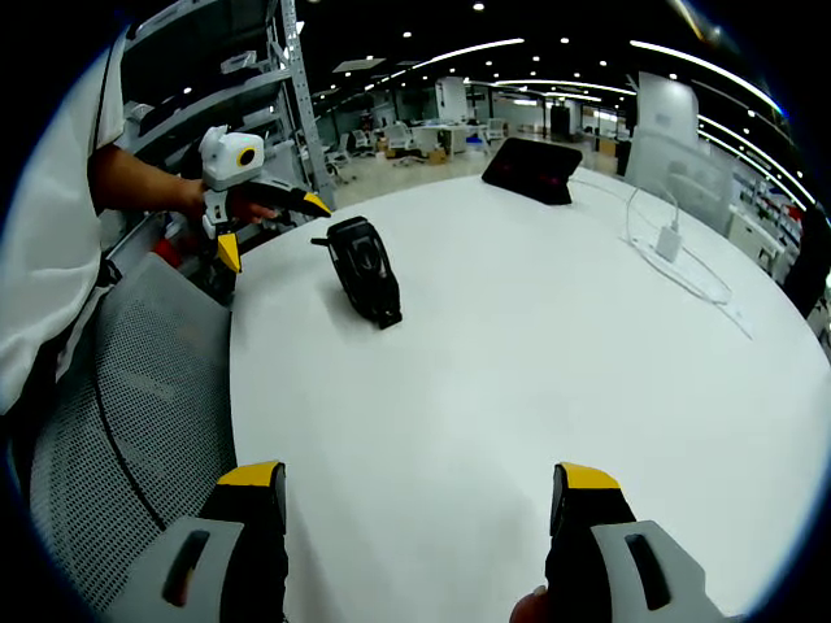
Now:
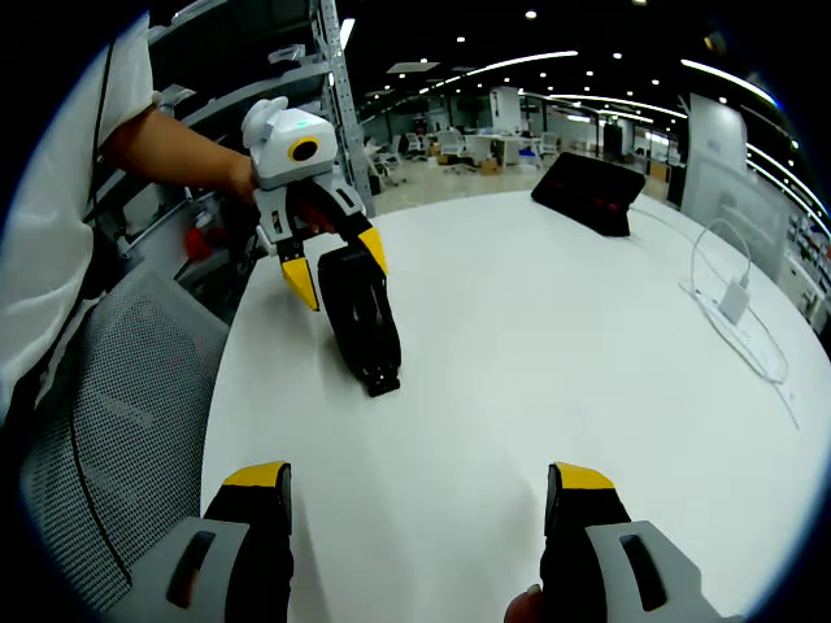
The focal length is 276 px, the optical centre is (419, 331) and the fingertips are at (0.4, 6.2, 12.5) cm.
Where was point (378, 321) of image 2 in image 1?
[382, 272]
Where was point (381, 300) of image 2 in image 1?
[382, 253]
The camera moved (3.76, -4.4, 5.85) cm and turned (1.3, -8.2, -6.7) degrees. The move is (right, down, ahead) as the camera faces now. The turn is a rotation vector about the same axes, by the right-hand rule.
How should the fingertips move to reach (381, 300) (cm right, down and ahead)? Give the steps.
In image 1: (382, 253)
Lens distortion: small
Without the rotation = (382, 253) rotated by (-1.3, 8.2, 6.7) degrees = (431, 259)
Shift in x = 431 − 381 = 50 px
Pixels from centre = 431 − 419 = 12 px
Depth = (focal length × move right − pixels from centre × move ahead) / shift = (276 × 3.76 − 12 × 5.85) / 50 = (1037.76 − 70.2) / 50 = 967.56 / 50 = 19.4 cm
Right of the camera = (x − centre x) × depth / focal length = (381 − 419) × 19.4 / 276 = -2.7 cm
Down from the camera = (y − centre y) × depth / focal length = (300 − 331) × 19.4 / 276 = -2.2 cm
Offset = (right, down, depth) − fingertips = (-2.7, -2.2, 19.4) − (0.4, 6.2, 12.5) = (-3.1, -8.4, 6.9) cm
Between the fingers? no
